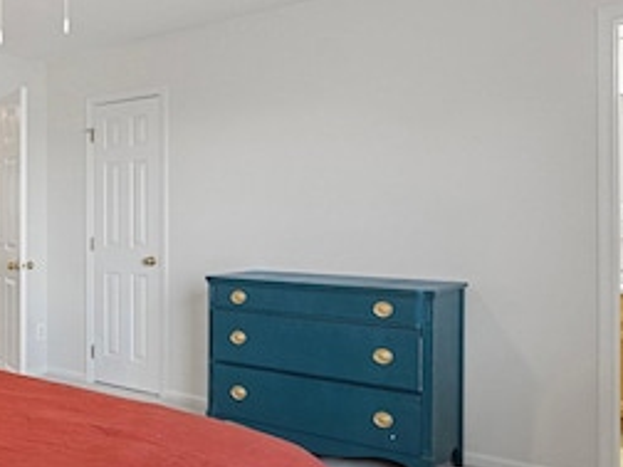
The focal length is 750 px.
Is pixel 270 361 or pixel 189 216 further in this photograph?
pixel 189 216

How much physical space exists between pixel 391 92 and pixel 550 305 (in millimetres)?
1264

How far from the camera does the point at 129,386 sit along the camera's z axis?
480 cm

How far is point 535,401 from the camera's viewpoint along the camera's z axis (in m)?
3.71

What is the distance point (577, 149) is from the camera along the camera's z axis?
11.9ft

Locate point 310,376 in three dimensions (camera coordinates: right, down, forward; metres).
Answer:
(-0.03, 0.68, 3.60)

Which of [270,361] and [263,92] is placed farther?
[263,92]

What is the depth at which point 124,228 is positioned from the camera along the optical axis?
4.82 metres

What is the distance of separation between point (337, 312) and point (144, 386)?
5.93 ft

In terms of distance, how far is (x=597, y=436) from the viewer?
360 cm

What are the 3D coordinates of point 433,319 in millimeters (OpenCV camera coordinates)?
(486, 375, 3426)

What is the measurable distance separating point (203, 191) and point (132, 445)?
3119 millimetres

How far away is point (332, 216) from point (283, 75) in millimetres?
849

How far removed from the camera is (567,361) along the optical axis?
3650 mm

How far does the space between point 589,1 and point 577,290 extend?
48.8 inches

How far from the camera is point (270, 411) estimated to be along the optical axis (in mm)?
3695

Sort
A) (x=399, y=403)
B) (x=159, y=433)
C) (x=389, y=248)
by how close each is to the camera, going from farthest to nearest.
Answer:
1. (x=389, y=248)
2. (x=399, y=403)
3. (x=159, y=433)

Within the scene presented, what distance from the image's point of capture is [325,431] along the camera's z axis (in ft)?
11.6

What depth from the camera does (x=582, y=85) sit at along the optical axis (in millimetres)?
3613

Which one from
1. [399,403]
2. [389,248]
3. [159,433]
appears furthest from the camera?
[389,248]

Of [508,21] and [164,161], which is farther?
[164,161]

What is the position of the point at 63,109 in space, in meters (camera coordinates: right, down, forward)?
(-1.77, -0.89, 5.10)

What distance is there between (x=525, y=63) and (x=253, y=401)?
2013 mm
